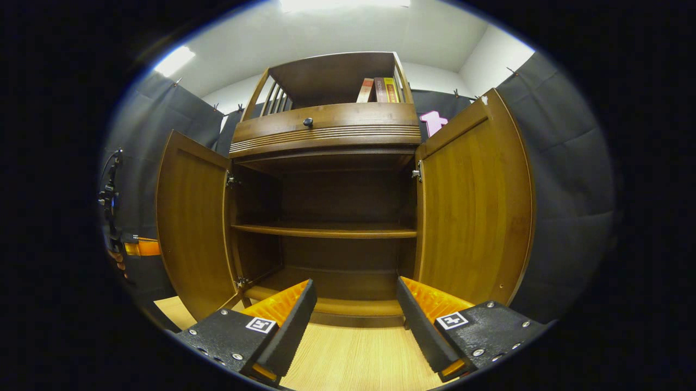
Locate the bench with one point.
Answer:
[353, 359]

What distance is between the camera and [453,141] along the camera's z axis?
23.9 cm

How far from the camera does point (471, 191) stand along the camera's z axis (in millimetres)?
203

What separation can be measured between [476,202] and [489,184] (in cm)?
3.9

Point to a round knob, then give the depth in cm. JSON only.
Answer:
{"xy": [308, 121], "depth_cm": 40.8}

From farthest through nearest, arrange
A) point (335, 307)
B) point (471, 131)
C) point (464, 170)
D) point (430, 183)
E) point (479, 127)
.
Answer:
point (335, 307), point (430, 183), point (464, 170), point (471, 131), point (479, 127)

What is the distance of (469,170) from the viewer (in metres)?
0.205

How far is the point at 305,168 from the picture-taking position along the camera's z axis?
2.159ft

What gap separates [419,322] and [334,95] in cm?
109.7

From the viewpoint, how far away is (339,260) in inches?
31.81

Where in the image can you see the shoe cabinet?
(326, 162)

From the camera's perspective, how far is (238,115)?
0.956 m

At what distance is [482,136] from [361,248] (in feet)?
2.432

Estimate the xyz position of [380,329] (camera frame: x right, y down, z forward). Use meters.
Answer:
(0.105, 0.513, 0.438)

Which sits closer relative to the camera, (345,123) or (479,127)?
(479,127)

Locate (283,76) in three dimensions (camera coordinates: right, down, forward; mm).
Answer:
(-344, -713, 632)

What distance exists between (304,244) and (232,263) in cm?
42.0

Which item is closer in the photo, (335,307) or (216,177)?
(216,177)

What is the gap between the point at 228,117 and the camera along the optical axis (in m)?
0.962

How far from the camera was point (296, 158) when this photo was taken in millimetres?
466
